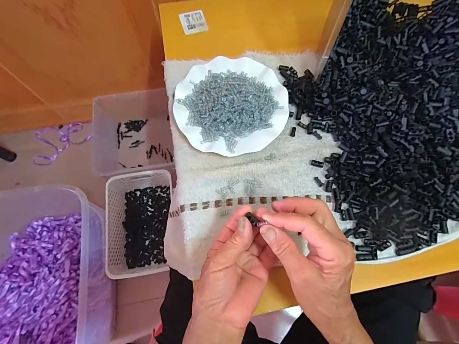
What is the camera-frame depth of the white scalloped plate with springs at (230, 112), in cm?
39.3
